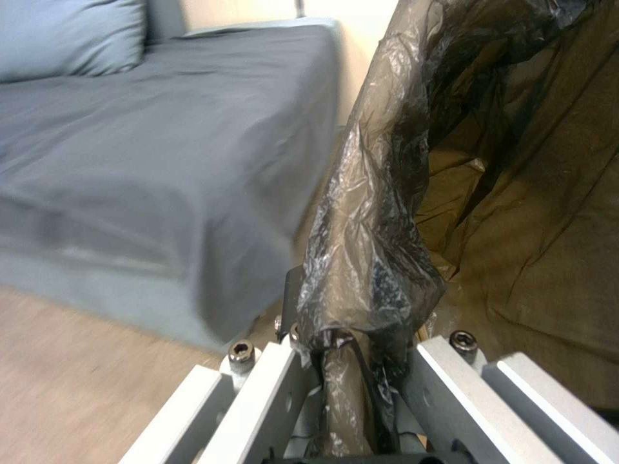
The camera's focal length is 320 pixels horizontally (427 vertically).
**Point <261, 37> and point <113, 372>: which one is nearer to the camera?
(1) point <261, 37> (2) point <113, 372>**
(2) point <113, 372>

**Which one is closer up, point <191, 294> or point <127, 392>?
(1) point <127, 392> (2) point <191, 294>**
(2) point <191, 294>

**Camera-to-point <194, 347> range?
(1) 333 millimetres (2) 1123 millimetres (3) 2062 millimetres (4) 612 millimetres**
(4) 612 millimetres

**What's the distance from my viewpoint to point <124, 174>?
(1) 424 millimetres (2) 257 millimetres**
(1) 424 millimetres

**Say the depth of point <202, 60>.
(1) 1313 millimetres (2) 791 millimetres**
(2) 791 millimetres

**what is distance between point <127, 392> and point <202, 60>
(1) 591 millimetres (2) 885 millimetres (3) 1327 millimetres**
(1) 591 millimetres

